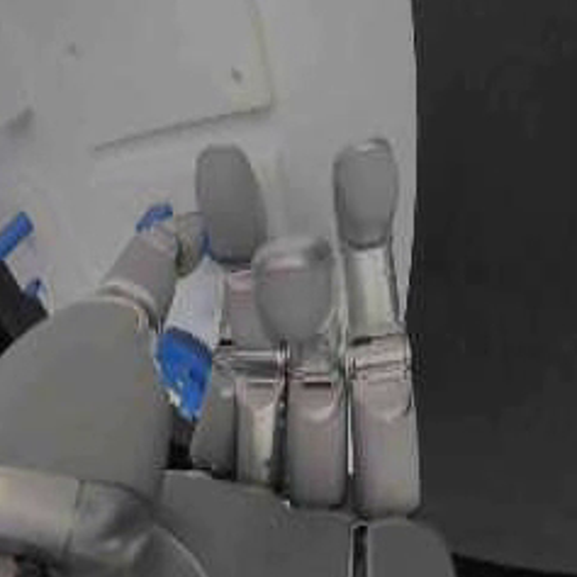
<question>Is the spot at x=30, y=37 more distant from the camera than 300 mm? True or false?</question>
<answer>False.</answer>
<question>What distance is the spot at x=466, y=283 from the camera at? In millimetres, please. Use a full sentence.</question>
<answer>From the lens, the spot at x=466, y=283 is about 145 mm away.</answer>
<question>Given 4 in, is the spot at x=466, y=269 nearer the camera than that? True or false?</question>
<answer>False.</answer>
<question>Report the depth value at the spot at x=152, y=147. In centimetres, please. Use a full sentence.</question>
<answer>The camera sees the spot at x=152, y=147 at a depth of 14.3 cm.</answer>
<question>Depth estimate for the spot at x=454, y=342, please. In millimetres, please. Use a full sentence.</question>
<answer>The distance from the camera to the spot at x=454, y=342 is 165 mm.</answer>
